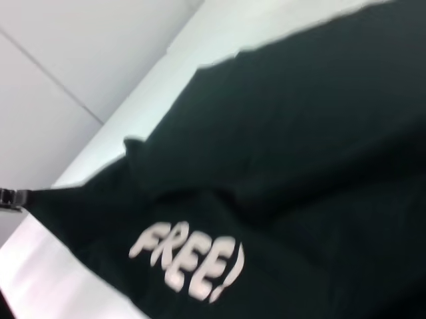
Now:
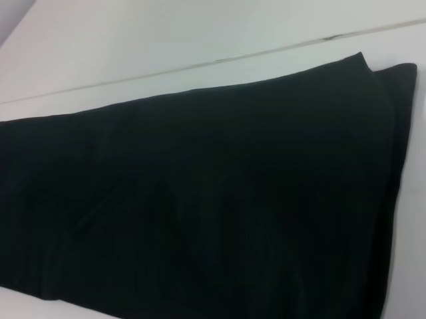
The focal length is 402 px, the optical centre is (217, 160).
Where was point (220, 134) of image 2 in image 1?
[373, 30]
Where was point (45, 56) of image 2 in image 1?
[233, 17]
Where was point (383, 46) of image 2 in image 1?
out of view
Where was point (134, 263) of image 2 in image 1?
[302, 106]
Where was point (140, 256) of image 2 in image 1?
[307, 103]
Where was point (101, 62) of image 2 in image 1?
[279, 10]
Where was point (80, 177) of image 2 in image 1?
[263, 74]
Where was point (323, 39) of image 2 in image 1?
out of view
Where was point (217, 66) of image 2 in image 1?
out of view
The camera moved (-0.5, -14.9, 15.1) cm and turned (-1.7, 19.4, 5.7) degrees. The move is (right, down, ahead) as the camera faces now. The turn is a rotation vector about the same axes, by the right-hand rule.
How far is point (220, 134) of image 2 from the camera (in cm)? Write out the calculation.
Match in image 1: (373, 30)
Lens distortion: small
Corrected for the turn = (373, 30) rotated by (1.7, -19.4, -5.7) degrees = (217, 18)
Parallax in y = 18 - 134 = -116 px
Pixels from centre = 18 - 160 = -142 px
Depth = (focal length * move down - pixels from centre * move ahead) / parallax = (402 * (-14.9) - (-142) * 15.1) / (-116) = (-5989.8 - (-2144.2)) / (-116) = -3845.6 / (-116) = 33.2 cm
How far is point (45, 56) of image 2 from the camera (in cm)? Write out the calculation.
Match in image 1: (233, 17)
Lens distortion: small
Corrected for the turn = (233, 17) rotated by (1.7, -19.4, -5.7) degrees = (76, 2)
Parallax in y = 2 - 56 = -54 px
Pixels from centre = 2 - 160 = -158 px
Depth = (focal length * move down - pixels from centre * move ahead) / parallax = (402 * (-14.9) - (-158) * 15.1) / (-54) = (-5989.8 - (-2385.8)) / (-54) = -3604 / (-54) = 66.7 cm
